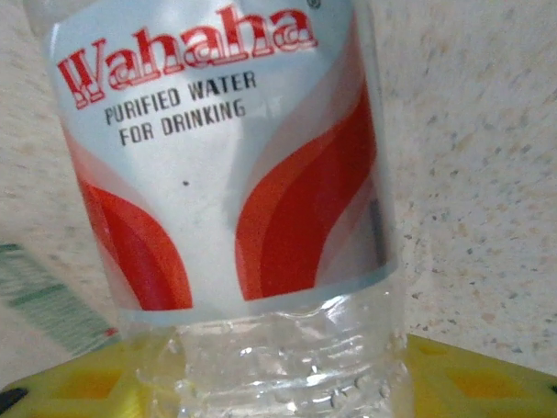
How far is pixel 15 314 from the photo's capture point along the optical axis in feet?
0.413

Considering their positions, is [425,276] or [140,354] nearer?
[140,354]

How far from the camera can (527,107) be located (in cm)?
13.3

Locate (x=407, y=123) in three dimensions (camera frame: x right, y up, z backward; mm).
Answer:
(50, 33, -140)

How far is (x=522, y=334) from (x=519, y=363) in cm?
1.2

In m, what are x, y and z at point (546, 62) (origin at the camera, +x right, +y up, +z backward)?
(0.098, 0.054, -0.131)

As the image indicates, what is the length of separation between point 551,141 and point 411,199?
0.178ft

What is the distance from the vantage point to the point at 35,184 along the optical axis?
16.7cm

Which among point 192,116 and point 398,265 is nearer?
point 192,116

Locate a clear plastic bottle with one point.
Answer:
(225, 176)

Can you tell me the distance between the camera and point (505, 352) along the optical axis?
138 millimetres

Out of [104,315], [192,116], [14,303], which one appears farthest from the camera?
[104,315]

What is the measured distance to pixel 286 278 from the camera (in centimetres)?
5.1

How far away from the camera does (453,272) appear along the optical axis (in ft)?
0.459

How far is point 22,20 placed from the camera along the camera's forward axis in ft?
0.537

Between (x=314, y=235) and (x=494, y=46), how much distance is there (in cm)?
12.9

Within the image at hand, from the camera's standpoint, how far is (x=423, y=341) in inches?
3.20

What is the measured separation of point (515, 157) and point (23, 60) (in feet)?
0.701
